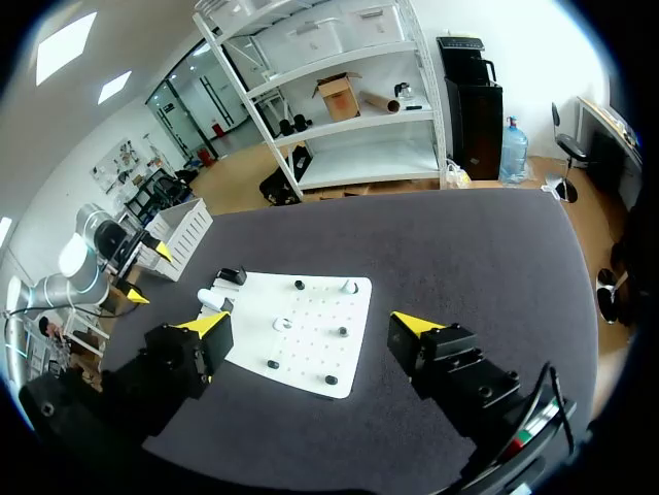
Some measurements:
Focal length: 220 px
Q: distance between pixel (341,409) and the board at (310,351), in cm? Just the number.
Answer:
8.6
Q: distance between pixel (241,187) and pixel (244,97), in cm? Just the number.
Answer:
149.8
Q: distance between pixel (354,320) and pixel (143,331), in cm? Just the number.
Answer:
53.2
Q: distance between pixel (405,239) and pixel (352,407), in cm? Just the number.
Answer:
24.2
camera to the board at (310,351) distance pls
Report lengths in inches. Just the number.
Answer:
9.7
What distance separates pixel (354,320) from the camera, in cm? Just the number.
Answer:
25.5
